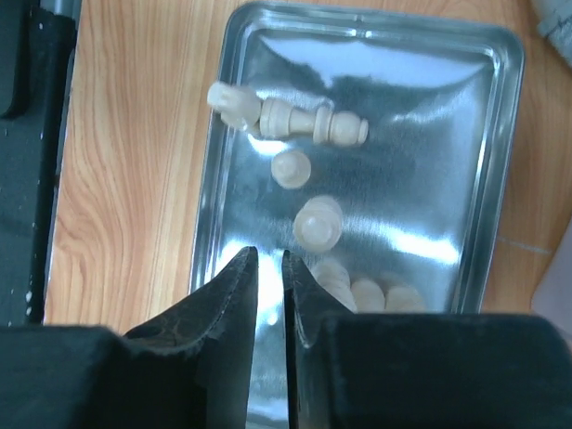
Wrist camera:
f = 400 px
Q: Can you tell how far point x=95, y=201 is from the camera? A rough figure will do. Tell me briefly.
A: Roughly 187 mm from the viewpoint.
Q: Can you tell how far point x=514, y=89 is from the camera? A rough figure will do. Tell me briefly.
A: Roughly 162 mm from the viewpoint.
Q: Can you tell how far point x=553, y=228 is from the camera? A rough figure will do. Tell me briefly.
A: Roughly 167 mm from the viewpoint.
